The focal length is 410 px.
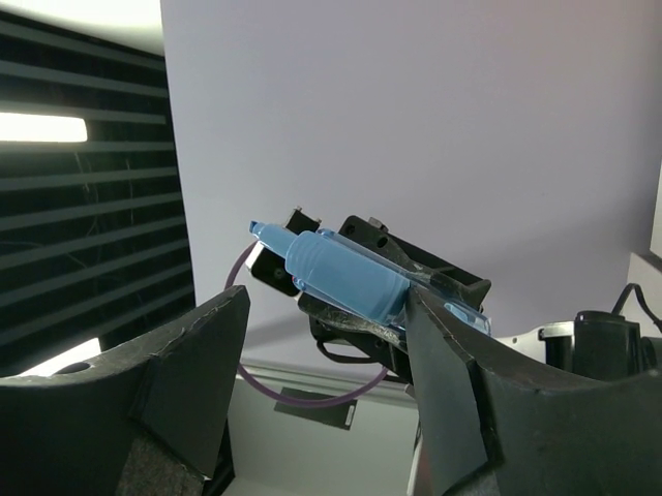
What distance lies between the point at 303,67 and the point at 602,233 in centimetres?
58.0

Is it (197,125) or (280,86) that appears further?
(197,125)

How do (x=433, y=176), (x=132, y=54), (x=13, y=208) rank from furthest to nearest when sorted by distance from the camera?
(x=132, y=54) → (x=13, y=208) → (x=433, y=176)

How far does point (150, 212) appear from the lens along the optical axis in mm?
2058

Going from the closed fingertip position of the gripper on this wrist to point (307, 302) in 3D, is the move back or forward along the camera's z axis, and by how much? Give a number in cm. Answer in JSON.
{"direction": "forward", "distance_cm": 11.3}

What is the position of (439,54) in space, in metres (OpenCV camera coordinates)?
(0.162, -0.314, 0.663)

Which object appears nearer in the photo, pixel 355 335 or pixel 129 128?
pixel 355 335

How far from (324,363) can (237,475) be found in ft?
8.32

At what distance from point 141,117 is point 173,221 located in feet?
1.83

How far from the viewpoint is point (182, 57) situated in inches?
32.43

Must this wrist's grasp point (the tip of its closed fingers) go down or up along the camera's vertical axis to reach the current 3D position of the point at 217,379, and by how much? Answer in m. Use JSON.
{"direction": "down", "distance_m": 0.019}

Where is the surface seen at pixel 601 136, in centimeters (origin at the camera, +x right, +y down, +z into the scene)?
(39.5, -16.4, 60.8)

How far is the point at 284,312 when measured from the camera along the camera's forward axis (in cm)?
83.8

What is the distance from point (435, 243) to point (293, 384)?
17.07 inches

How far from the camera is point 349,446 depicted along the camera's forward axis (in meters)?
2.48

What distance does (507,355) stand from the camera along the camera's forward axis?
0.09 meters

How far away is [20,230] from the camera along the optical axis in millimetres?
1518

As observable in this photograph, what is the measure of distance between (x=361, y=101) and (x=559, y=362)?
520mm

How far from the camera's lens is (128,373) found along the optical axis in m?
0.07

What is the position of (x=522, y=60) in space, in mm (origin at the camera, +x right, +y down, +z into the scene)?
(283, -287, 624)

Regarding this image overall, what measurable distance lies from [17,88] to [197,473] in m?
1.89

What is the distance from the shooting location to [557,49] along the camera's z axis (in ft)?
1.99

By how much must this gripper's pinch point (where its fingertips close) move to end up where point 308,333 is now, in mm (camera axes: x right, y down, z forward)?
(-58, 161, 680)

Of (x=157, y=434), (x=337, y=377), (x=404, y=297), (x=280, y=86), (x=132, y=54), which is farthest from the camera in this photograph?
(x=132, y=54)

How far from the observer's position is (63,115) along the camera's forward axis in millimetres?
1621

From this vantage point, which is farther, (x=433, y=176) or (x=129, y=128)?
(x=129, y=128)

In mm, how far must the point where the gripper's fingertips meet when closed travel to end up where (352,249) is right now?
27
